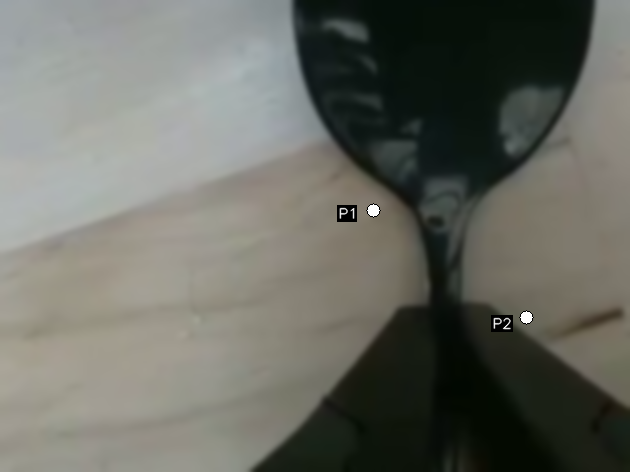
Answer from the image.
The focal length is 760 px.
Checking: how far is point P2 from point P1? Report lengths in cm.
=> Straight line: 2.7 centimetres.
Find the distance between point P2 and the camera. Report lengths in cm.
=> The camera is 10.5 centimetres from point P2.
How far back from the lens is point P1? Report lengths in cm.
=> Roughly 10.5 centimetres.
